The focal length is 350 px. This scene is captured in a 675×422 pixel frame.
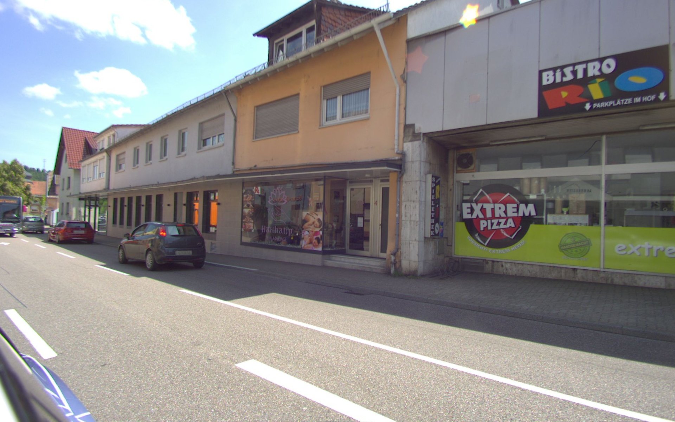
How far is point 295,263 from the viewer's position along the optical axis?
458 inches

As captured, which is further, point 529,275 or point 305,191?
point 305,191

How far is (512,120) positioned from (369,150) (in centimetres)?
372

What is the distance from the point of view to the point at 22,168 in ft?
216

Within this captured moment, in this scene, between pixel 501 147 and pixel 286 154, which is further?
pixel 286 154

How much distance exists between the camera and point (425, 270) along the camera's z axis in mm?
8984

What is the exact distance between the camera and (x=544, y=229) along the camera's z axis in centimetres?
842

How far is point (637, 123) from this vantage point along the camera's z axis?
7197 mm

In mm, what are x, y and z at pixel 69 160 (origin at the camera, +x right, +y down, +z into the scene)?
(-29145, -5301, 38936)

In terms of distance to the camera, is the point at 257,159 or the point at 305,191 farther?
the point at 305,191

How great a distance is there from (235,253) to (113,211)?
61.2ft

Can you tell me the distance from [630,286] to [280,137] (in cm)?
1044

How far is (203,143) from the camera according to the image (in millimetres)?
17104

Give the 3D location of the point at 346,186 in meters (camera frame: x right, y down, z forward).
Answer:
(0.55, -0.89, 13.94)

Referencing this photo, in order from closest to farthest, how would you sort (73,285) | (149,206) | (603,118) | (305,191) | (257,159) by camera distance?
(603,118), (73,285), (257,159), (305,191), (149,206)

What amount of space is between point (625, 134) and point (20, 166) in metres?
86.9

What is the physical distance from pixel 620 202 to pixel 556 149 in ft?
11.0

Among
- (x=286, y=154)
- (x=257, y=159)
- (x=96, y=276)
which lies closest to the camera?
(x=96, y=276)

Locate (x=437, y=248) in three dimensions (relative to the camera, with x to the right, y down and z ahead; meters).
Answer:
(2.84, 1.02, 9.50)

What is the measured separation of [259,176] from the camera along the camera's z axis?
37.8ft

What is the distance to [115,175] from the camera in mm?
26937

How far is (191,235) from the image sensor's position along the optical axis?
458 inches

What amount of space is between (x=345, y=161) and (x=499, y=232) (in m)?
4.64
